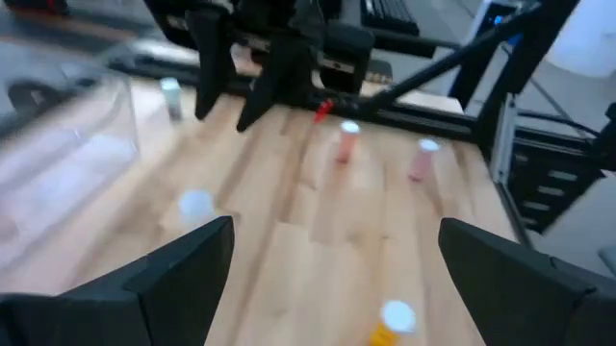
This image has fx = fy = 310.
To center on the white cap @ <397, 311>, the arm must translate right.
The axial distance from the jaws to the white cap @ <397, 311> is 104 millimetres.
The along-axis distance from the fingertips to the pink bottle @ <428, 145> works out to 346 millimetres.
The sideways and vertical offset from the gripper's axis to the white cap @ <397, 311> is 60 millimetres to the right and 136 millimetres down.
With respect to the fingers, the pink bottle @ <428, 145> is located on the right.
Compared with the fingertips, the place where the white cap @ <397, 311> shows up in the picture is lower.
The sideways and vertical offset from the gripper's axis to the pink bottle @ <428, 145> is 161 millimetres to the right and 58 millimetres down.
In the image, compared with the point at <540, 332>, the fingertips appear higher.
